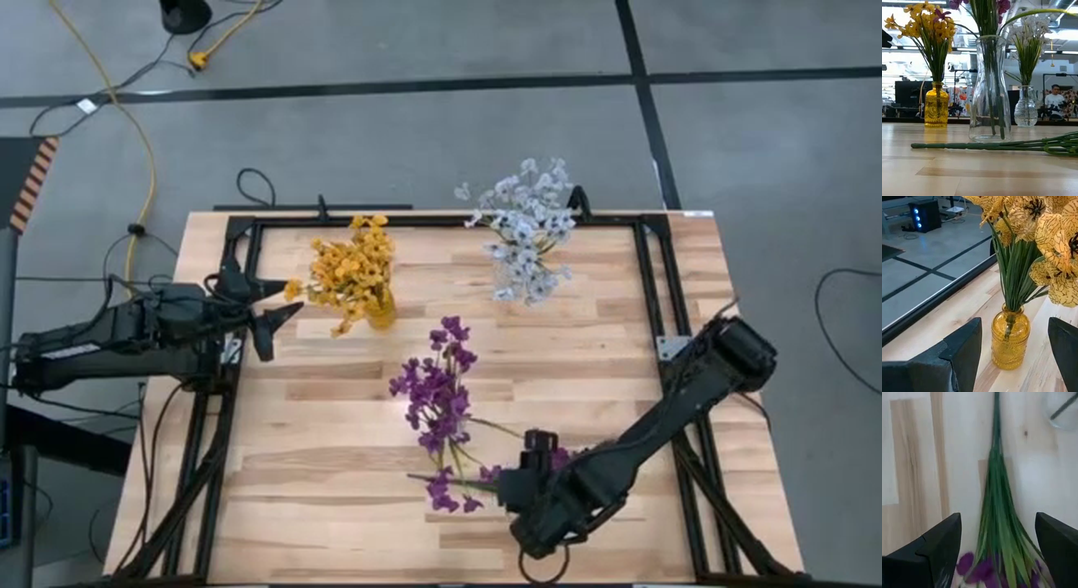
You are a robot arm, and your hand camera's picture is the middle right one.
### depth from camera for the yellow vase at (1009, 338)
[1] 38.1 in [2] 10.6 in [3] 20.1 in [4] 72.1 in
2

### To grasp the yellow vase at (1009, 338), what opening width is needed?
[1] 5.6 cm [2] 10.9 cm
1

